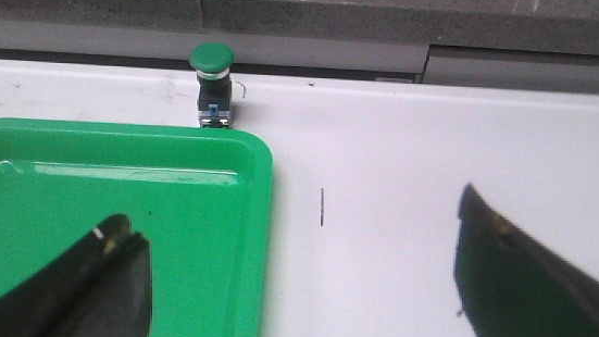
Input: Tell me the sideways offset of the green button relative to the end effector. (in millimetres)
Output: Left by 72 mm.
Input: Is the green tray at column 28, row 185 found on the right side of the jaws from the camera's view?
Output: No.
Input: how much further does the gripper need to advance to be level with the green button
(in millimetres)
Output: 341 mm.
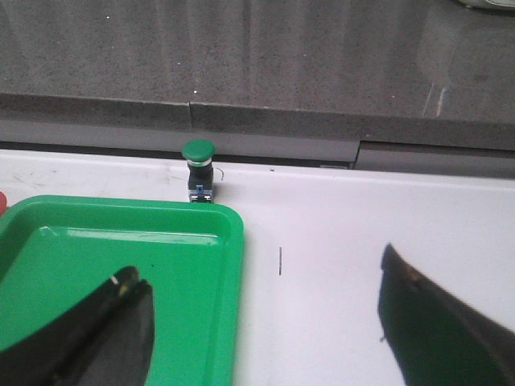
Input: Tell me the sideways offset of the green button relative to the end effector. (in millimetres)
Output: Left by 72 mm.
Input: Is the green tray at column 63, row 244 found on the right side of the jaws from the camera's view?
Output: No.
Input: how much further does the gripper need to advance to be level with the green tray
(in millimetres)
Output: 287 mm.
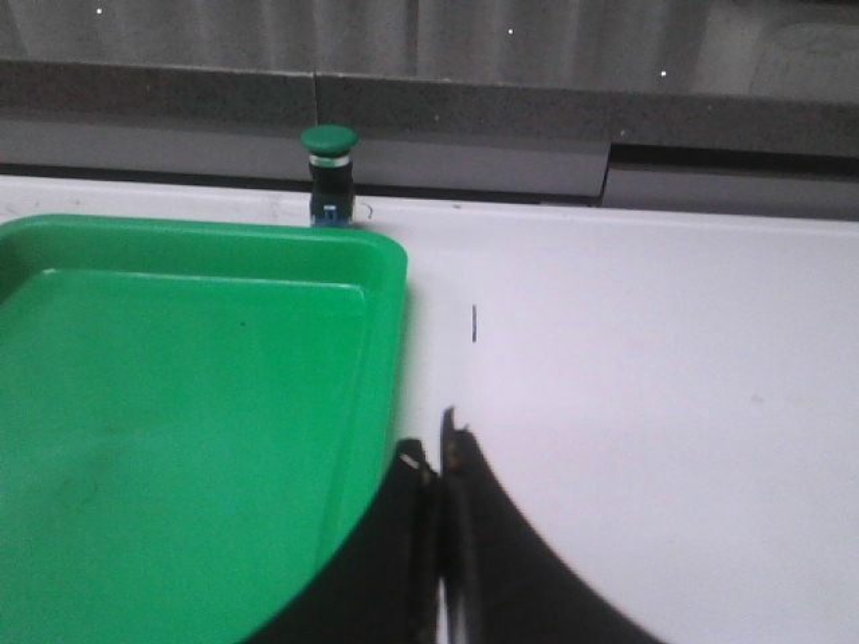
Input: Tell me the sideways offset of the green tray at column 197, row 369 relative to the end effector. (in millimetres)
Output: Left by 125 mm.
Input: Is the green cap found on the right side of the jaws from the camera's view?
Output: No.
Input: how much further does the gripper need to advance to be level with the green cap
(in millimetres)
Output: 344 mm.
